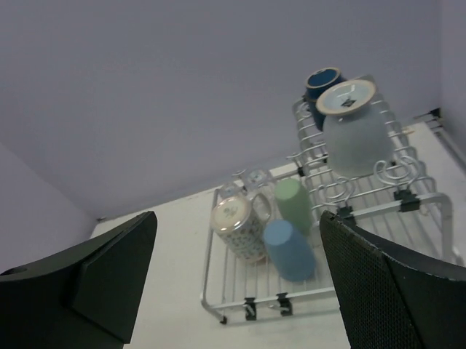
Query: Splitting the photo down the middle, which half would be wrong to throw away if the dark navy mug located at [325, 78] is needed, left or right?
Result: right
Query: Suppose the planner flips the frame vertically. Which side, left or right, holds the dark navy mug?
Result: right
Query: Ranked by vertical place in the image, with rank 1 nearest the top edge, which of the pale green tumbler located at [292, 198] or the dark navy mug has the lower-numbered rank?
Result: the dark navy mug
